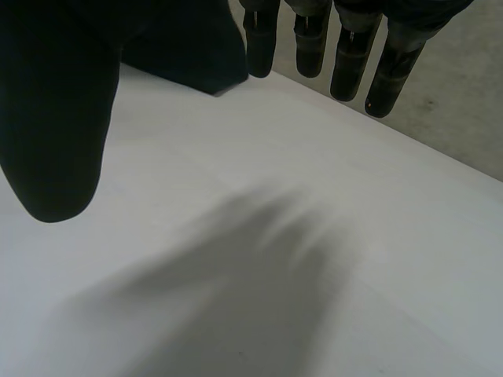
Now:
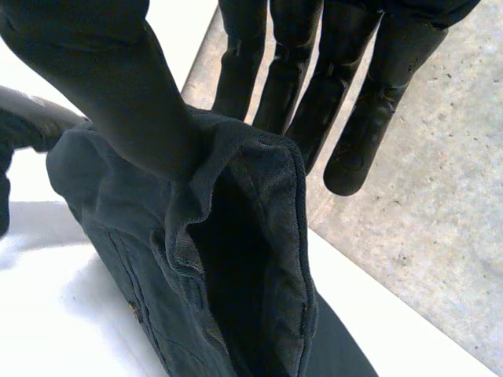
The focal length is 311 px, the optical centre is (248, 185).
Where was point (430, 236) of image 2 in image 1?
[457, 70]
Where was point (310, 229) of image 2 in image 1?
[327, 97]
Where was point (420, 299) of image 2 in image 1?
[449, 141]
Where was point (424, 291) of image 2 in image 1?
[453, 132]
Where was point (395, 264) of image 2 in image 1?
[421, 111]
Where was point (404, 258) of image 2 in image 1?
[430, 103]
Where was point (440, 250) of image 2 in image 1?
[469, 83]
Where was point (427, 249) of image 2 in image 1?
[455, 86]
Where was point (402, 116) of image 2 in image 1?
out of view
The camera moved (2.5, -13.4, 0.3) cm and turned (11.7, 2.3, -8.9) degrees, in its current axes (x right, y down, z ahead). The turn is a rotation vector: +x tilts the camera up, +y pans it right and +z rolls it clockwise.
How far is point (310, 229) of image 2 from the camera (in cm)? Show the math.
Match in image 1: (327, 97)
Lens distortion: small
Corrected for the turn = (327, 97) rotated by (-11.7, -2.3, 8.9) degrees = (319, 175)
Parallax in y = 175 − 229 = -54 px
Pixels from centre = 175 − 185 = -10 px
Depth = (focal length × move down − pixels from centre × move ahead) ÷ parallax = (311 × (-13.4) − (-10) × 0.3) ÷ (-54) = (-4167.4 − (-3)) ÷ (-54) = -4164.4 ÷ (-54) = 77.1 cm
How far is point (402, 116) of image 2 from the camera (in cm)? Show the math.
Match in image 1: out of view, so can't triangulate
Estimated depth ≈ 64.3 cm
